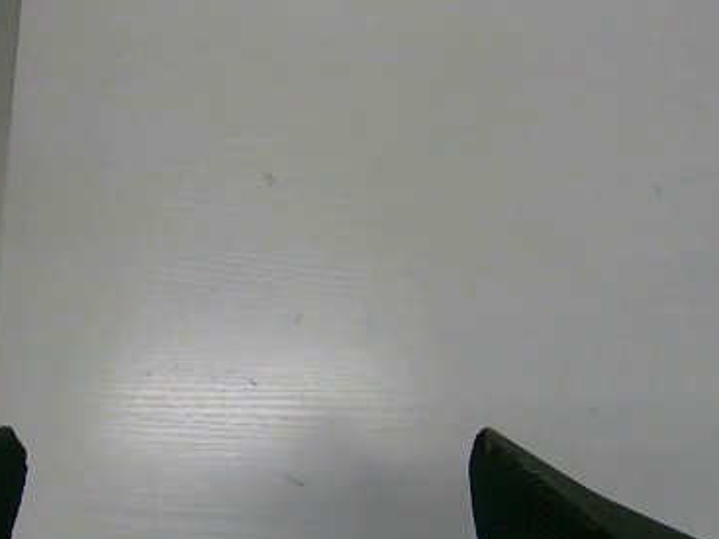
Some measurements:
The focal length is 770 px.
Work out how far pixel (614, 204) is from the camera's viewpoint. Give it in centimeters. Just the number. 44.9
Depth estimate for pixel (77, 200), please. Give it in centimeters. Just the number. 43.5
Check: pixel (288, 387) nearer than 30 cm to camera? no
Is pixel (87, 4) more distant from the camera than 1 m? no
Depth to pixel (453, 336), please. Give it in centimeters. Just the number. 42.8
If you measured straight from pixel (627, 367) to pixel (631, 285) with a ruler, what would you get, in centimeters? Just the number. 4.5
